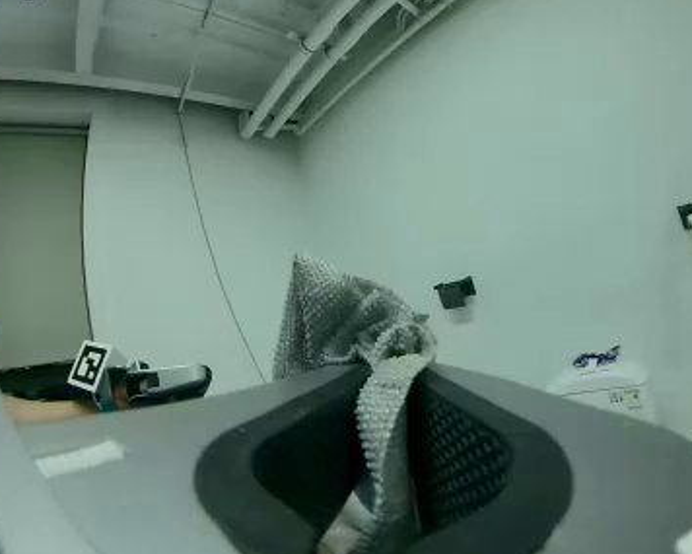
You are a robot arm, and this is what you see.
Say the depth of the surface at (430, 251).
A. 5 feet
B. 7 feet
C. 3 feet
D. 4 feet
A.
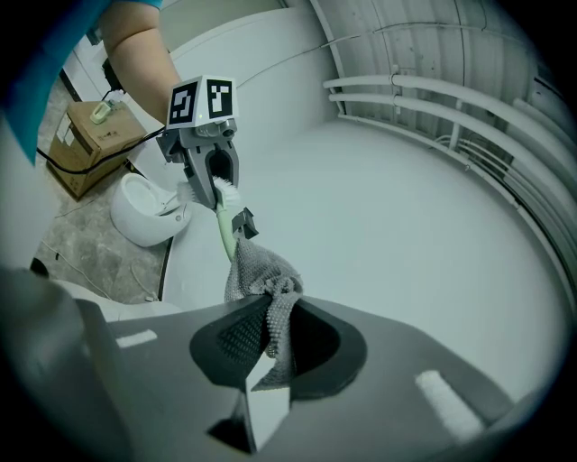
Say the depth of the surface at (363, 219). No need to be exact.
2 feet.
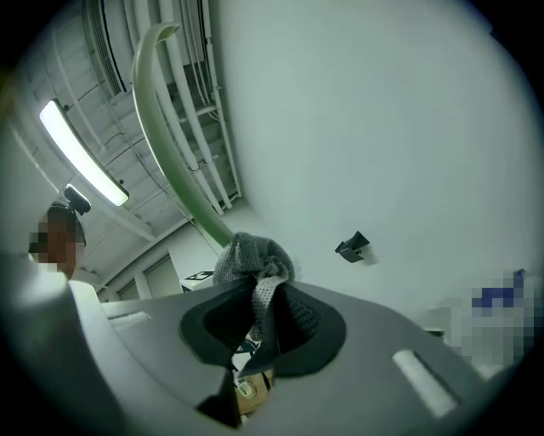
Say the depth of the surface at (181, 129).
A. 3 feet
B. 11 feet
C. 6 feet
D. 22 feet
A.
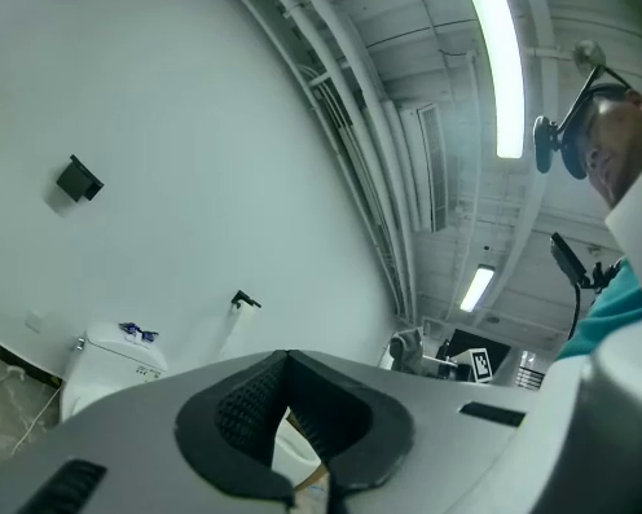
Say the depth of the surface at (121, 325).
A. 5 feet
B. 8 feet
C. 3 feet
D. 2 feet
D.
